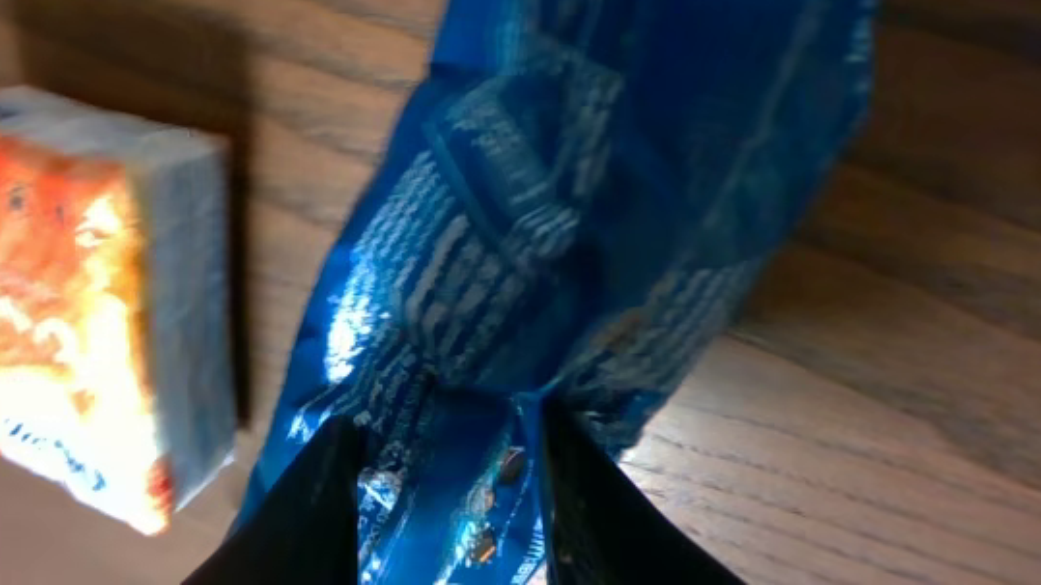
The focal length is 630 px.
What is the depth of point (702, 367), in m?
0.10
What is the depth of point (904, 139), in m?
0.08
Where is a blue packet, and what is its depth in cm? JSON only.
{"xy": [634, 112], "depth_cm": 7.6}
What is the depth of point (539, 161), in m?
0.08
